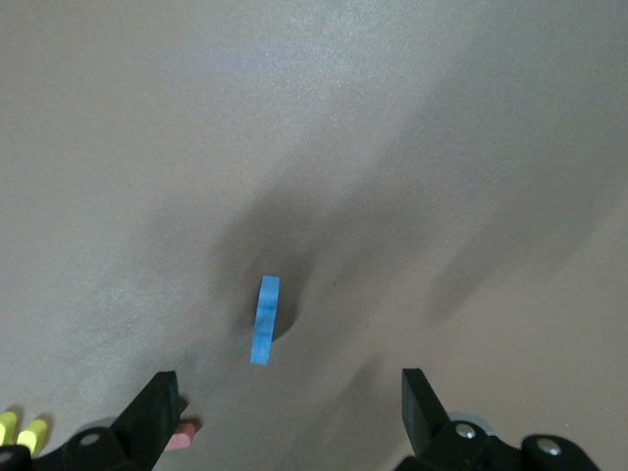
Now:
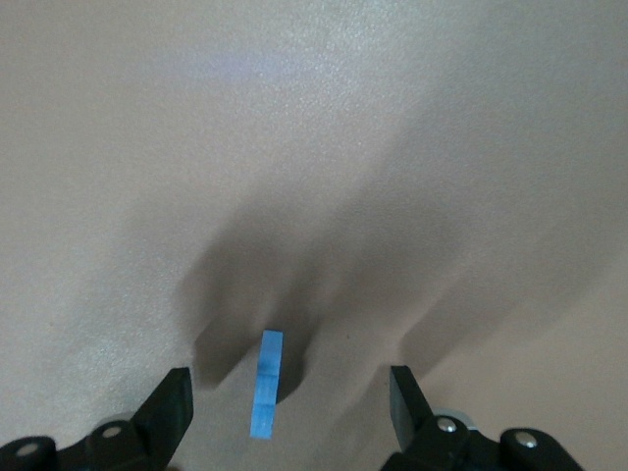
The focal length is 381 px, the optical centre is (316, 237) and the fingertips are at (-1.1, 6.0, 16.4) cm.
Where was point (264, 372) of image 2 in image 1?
[263, 305]
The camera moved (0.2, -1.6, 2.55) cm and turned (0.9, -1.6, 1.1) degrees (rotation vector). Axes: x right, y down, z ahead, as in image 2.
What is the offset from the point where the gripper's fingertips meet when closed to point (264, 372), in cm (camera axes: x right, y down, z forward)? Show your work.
Match in image 1: (263, 305)
Lens distortion: small
Without the rotation = (263, 305) rotated by (-0.9, 1.6, -1.1) degrees = (275, 312)
Parallax in y = 312 − 372 = -60 px
Pixels from centre = 312 − 237 = 75 px
Depth = (focal length × move down − pixels from centre × move ahead) ÷ parallax = (381 × (-1.6) − 75 × 2.55) ÷ (-60) = (-609.6 − 191.25) ÷ (-60) = -800.85 ÷ (-60) = 13.3 cm
Right of the camera = (x − centre x) × depth ÷ focal length = (264 − 316) × 13.3 ÷ 381 = -1.8 cm
Down from the camera = (y − centre y) × depth ÷ focal length = (372 − 237) × 13.3 ÷ 381 = 4.7 cm
From the fingertips = (right, down, depth) − fingertips = (-1.8, 4.7, 13.3) − (-1.1, 6.0, 16.4) = (-0.7, -1.3, -3.1) cm
Would closing now pinch that exact spot? maybe
